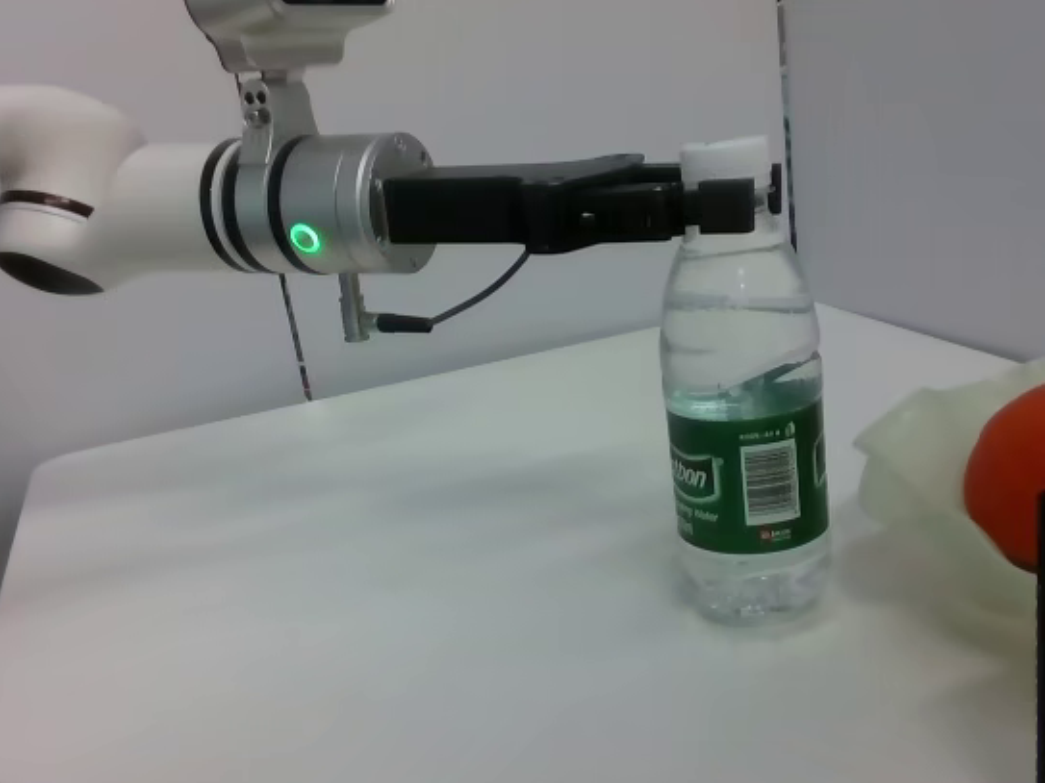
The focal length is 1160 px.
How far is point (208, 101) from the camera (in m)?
0.786
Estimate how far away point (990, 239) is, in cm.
72.6
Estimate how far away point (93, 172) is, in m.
0.524
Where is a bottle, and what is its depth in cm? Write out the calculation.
Location: (738, 345)
Endpoints: (725, 142), (762, 622)
Span in the image = √((762 - 725)² + (622 - 142)²) = 481 px
Real span ≈ 18.6 cm
Distance from the camera = focal length × real span / span in the image = 1160 × 18.6 / 481 = 44.9 cm
